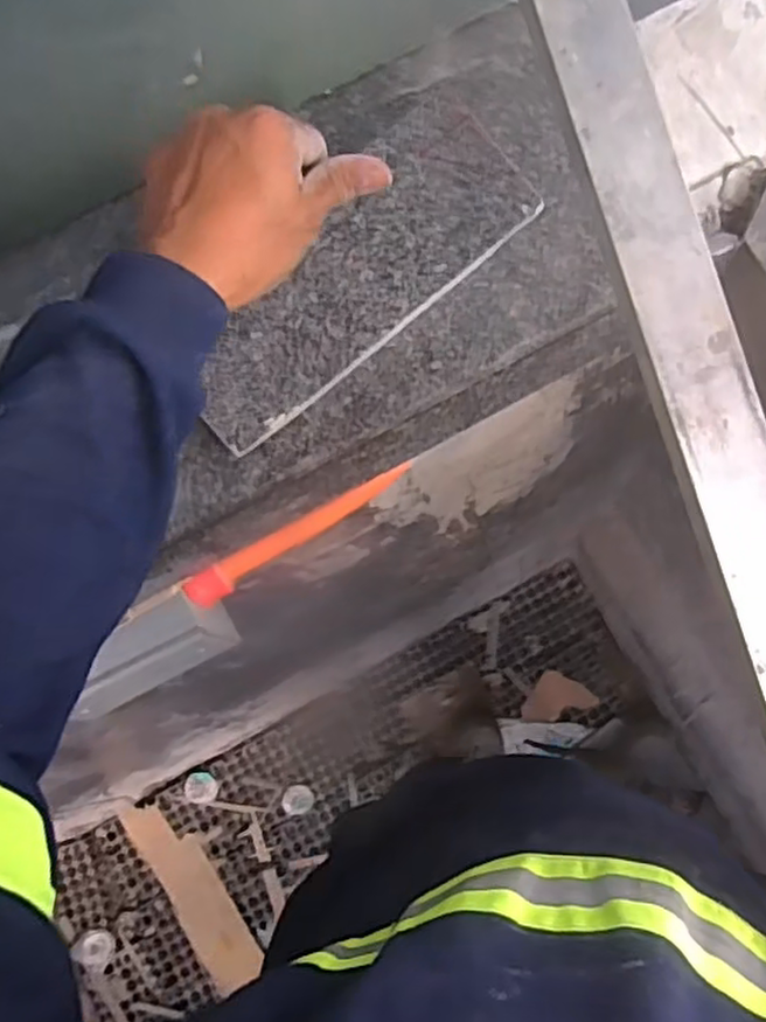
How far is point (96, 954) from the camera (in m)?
1.37
